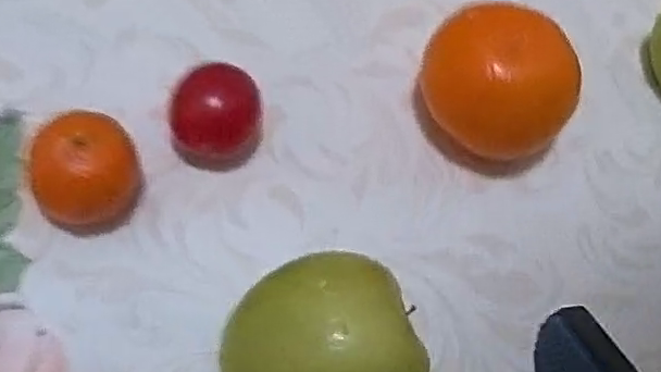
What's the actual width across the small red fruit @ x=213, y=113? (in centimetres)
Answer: 3.0 centimeters
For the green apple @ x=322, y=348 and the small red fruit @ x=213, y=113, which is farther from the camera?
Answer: the small red fruit
